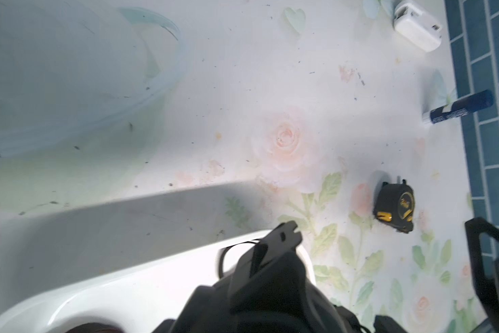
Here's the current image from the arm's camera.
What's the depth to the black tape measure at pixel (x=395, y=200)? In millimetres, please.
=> 324 mm
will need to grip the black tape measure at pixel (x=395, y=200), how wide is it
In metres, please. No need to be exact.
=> 0.06 m
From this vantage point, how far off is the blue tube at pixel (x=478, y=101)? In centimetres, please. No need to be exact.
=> 35 cm
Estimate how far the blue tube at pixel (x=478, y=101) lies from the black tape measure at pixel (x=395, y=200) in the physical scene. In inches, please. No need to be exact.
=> 8 in
